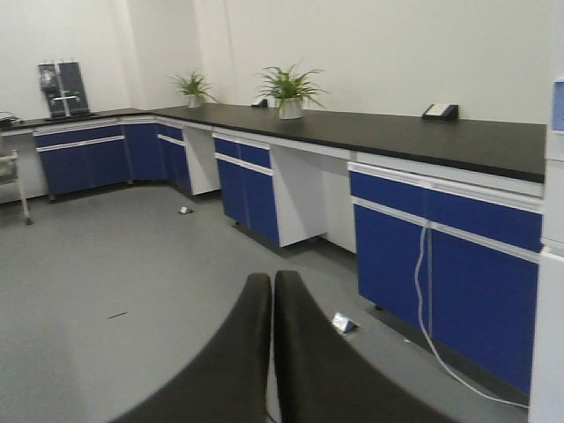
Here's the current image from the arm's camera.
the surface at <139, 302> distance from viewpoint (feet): 7.1
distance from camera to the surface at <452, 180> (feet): 4.4
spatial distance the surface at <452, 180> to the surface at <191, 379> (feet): 4.5
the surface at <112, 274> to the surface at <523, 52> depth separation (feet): 2.9
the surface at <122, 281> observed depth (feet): 8.0
